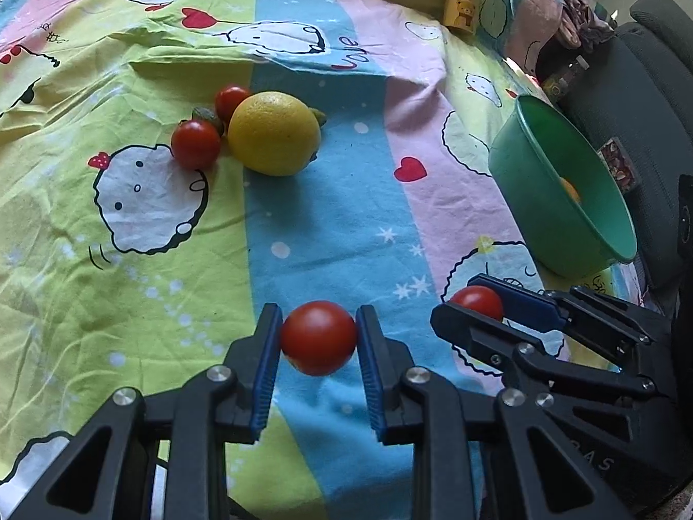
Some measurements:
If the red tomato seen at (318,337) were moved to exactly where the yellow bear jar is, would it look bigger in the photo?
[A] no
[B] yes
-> [A]
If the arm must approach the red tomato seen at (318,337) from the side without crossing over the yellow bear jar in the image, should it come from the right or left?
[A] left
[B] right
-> [A]
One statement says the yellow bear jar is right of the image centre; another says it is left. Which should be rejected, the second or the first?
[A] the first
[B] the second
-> [B]
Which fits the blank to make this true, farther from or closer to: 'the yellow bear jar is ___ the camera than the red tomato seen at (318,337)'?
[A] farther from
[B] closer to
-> [A]
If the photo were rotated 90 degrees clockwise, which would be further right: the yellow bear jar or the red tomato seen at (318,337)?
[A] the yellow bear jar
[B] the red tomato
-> [A]
